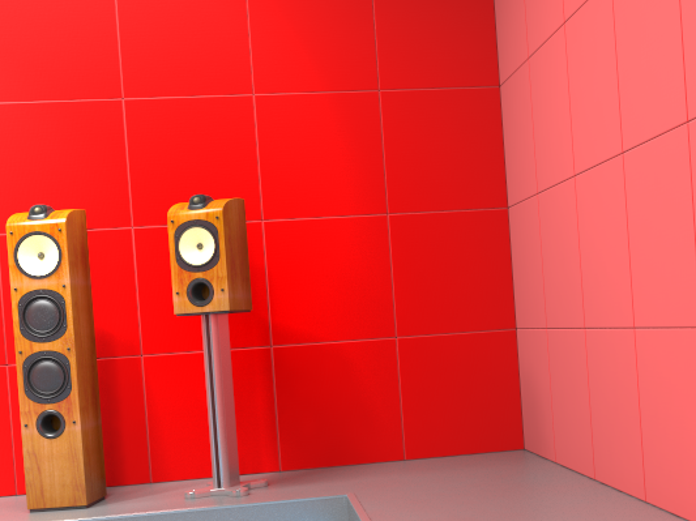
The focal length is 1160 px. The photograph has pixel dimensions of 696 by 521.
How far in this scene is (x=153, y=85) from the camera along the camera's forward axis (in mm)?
4665

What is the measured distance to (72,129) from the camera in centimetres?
463

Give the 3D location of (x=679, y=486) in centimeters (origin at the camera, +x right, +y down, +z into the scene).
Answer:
(86, 59, 293)

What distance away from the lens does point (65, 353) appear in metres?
4.04

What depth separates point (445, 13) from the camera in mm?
4777

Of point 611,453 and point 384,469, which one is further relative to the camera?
point 384,469

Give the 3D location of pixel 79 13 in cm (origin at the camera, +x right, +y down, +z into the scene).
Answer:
(-103, -94, 466)

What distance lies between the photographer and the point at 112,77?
4.65 m

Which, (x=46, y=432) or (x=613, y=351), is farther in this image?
(x=46, y=432)

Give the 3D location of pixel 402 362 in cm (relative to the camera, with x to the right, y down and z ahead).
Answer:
(22, 41, 468)

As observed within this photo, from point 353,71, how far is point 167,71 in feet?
2.37

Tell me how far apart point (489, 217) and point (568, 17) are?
3.88ft

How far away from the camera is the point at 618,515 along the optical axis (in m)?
3.05

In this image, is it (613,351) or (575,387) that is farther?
(575,387)

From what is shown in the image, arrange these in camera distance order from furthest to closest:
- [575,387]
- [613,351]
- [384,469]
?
[384,469], [575,387], [613,351]

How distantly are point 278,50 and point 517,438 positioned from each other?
72.3 inches

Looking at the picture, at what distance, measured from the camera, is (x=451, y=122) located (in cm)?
475

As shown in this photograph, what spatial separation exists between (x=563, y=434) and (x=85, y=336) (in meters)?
1.72

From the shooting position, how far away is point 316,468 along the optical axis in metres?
4.62

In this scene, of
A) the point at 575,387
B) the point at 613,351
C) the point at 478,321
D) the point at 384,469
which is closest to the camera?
the point at 613,351

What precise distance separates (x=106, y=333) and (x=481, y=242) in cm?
153

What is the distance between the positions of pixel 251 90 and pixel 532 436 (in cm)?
177

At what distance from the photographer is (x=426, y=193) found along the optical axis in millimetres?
4727
